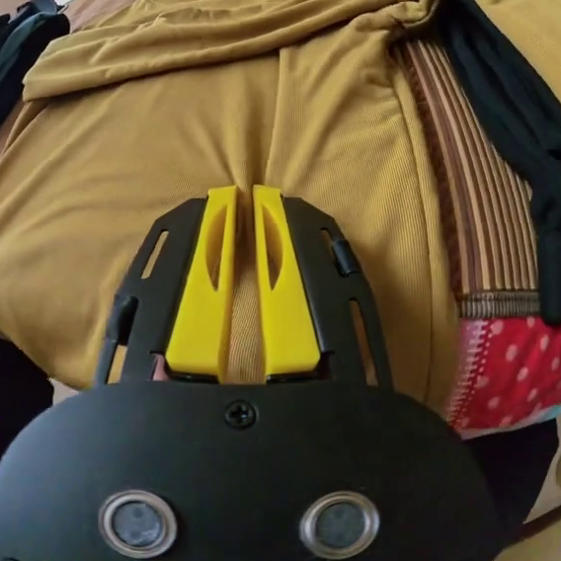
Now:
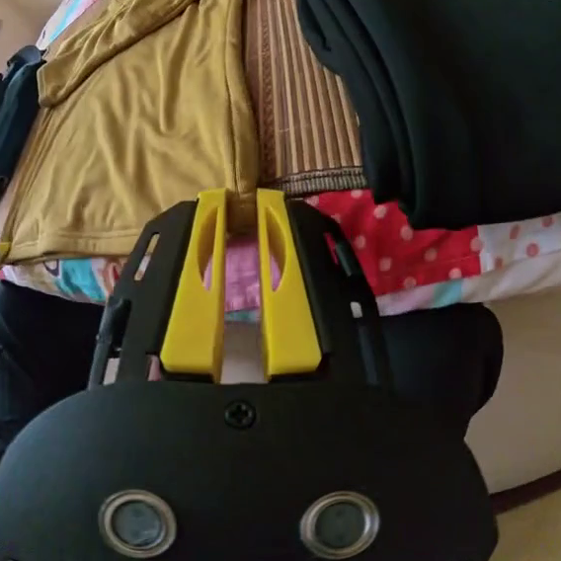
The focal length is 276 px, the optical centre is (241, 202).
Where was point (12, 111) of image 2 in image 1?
[8, 63]
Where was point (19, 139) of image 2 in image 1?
[10, 98]
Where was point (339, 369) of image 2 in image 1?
on the gripper
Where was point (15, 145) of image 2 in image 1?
[4, 105]
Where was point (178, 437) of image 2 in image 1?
on the gripper
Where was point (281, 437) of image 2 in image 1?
on the gripper
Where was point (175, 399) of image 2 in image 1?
on the gripper
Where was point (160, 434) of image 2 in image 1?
on the gripper
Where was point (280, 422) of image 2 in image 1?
on the gripper
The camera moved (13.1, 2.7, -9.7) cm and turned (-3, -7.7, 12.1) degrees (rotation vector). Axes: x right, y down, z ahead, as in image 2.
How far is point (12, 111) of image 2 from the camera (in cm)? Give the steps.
Match in image 1: (8, 63)
Lens distortion: too large to triangulate
Depth ≈ 55.1 cm
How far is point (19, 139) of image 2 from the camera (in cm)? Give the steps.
Match in image 1: (10, 98)
Lens distortion: too large to triangulate
Depth ≈ 56.5 cm
